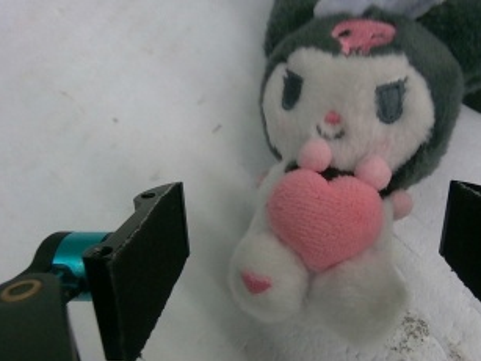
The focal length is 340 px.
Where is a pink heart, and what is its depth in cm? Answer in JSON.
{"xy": [323, 214], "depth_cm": 8.3}
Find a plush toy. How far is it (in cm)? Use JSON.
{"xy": [376, 63], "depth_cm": 9.2}
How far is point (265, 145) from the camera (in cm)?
14.4
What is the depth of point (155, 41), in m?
0.155
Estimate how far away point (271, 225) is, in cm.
8.8
